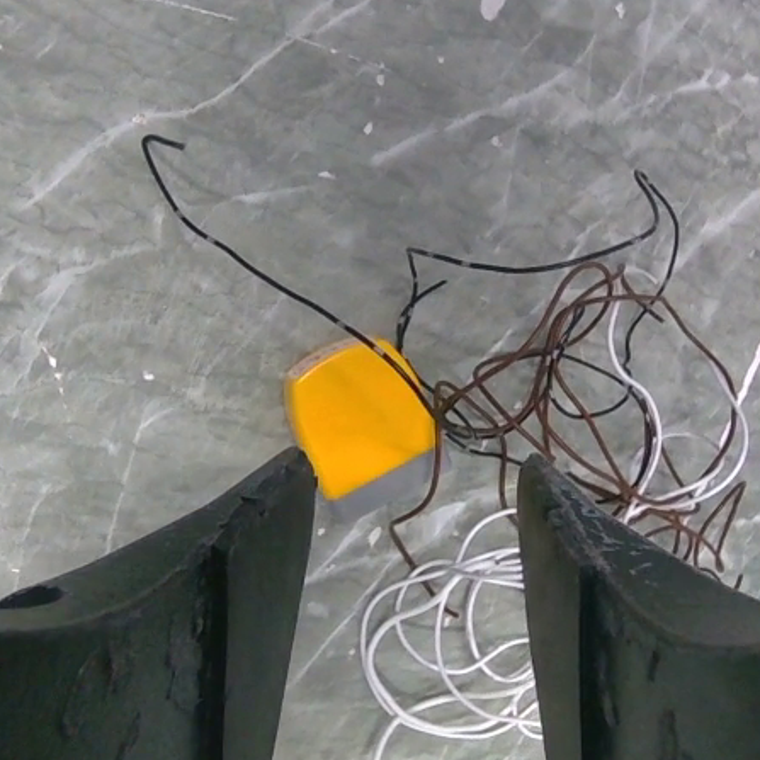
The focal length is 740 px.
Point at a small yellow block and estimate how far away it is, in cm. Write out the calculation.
Location: (359, 420)
Endpoints: (323, 350), (386, 472)
Apparent size = √((386 − 323)² + (472 − 350)²) = 137 px
Actual size ≈ 4.4 cm
Depth = focal length × actual size / apparent size = 740 × 4.4 / 137 = 23.8 cm
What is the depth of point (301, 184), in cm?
23.2
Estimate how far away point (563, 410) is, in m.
0.287
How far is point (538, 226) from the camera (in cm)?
26.9
